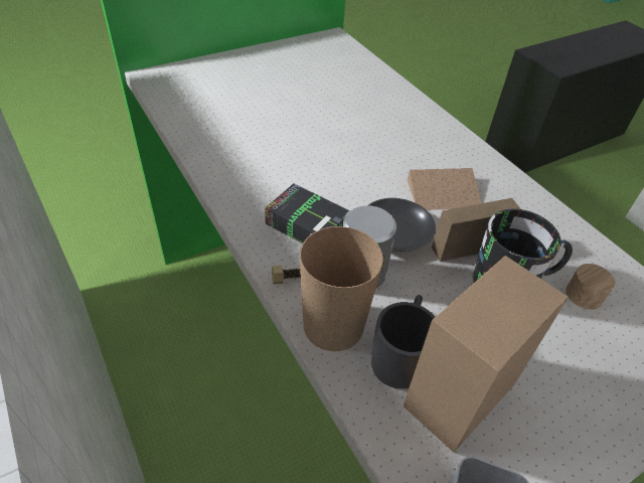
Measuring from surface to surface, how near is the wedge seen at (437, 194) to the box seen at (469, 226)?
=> ~66 mm.
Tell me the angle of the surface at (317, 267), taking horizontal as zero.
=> ~87 deg.
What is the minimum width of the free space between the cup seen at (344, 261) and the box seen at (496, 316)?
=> ~95 mm.
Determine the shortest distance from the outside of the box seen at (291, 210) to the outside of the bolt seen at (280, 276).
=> ~53 mm.
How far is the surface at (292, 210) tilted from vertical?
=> ~90 deg.
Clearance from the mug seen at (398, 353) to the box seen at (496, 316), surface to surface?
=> ~4 mm.
